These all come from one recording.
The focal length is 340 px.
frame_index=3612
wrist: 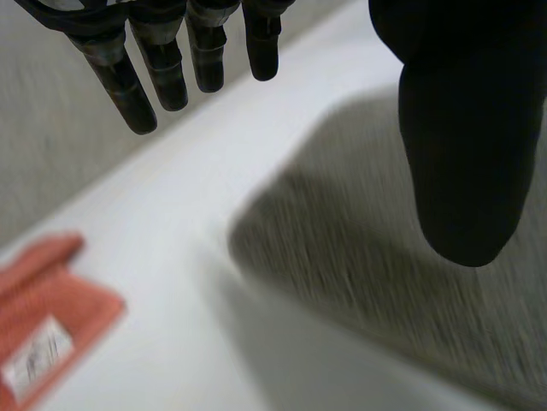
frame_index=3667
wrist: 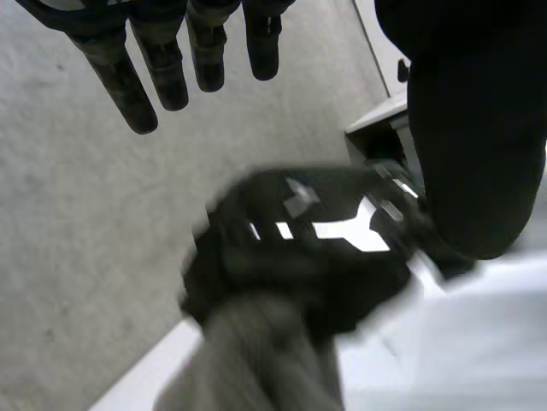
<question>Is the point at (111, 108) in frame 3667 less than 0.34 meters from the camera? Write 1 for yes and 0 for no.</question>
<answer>0</answer>
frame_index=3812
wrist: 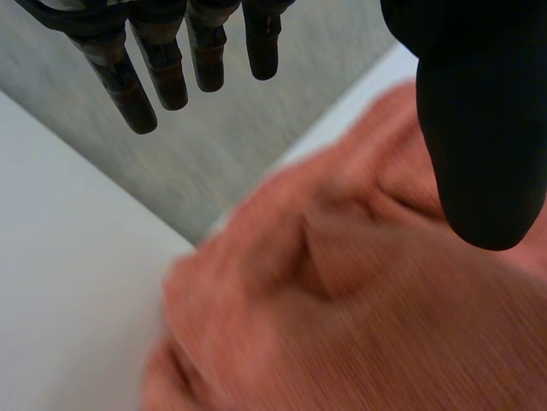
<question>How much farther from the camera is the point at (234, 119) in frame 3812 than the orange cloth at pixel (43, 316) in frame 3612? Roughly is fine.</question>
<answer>0.21 meters.</answer>
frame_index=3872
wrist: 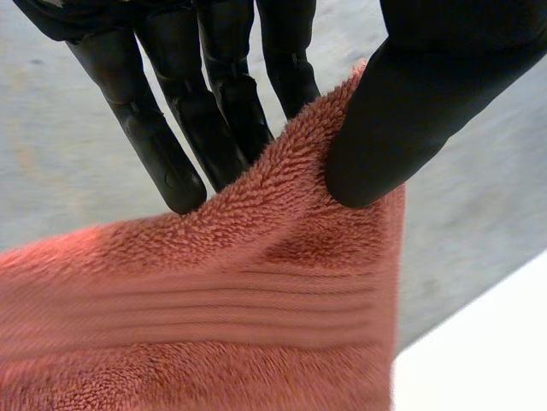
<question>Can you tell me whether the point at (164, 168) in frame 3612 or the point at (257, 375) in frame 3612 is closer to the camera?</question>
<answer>The point at (257, 375) in frame 3612.</answer>
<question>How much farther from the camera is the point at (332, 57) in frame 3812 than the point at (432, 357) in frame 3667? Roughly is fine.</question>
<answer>0.15 meters.</answer>
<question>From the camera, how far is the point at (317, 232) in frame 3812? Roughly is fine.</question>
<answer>Approx. 0.20 meters.</answer>
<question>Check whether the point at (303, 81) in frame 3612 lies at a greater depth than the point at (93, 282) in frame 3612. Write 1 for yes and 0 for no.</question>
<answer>1</answer>
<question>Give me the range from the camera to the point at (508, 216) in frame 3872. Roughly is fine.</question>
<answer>Approx. 0.73 meters.</answer>
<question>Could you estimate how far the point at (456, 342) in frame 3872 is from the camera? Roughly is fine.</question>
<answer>Approx. 0.56 meters.</answer>
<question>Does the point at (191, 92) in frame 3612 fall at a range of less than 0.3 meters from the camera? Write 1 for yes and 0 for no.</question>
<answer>0</answer>
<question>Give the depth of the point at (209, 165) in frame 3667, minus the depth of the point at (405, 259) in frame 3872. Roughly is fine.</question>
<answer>0.29 meters.</answer>
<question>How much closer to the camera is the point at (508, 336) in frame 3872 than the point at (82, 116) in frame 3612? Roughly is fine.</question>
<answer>0.08 meters.</answer>
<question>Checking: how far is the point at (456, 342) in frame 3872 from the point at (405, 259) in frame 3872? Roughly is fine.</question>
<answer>Approx. 0.17 meters.</answer>
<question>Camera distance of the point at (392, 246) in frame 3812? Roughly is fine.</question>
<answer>Approx. 0.17 meters.</answer>
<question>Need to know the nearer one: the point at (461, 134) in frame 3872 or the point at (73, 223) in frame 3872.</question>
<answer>The point at (73, 223) in frame 3872.</answer>
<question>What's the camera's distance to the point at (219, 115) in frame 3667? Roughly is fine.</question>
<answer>Approx. 1.03 meters.</answer>
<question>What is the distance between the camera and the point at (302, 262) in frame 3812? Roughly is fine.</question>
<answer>Approx. 0.21 meters.</answer>
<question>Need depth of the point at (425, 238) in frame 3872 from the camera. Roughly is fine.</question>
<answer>Approx. 0.67 meters.</answer>
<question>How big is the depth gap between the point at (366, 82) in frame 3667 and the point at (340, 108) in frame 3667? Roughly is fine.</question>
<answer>Approx. 0.46 meters.</answer>
